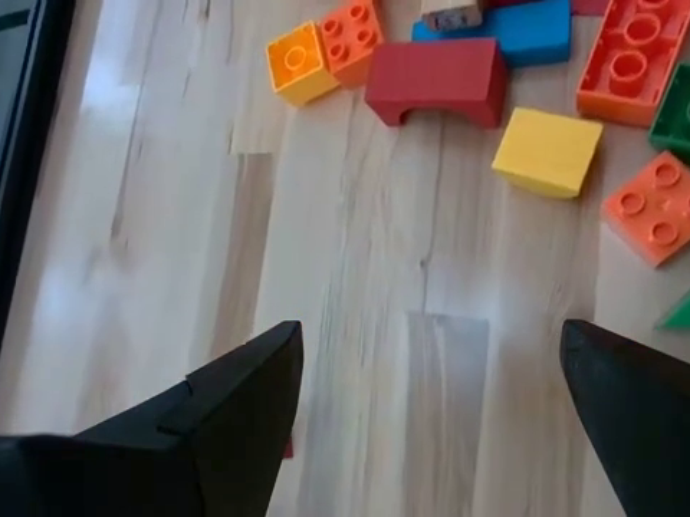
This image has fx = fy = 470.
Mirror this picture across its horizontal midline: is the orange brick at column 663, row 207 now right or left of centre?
Right.
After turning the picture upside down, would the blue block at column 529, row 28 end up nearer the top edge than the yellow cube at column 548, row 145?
No.
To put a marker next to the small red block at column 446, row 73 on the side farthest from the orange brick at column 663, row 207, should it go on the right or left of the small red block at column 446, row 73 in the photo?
Left.
